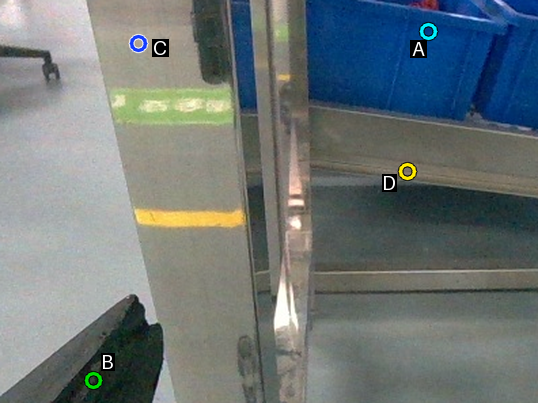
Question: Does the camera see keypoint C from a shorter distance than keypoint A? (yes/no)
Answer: yes

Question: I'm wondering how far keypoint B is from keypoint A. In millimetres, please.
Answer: 782

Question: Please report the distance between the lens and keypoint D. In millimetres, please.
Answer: 858

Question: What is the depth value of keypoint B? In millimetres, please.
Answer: 81

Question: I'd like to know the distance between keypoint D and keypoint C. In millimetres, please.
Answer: 749

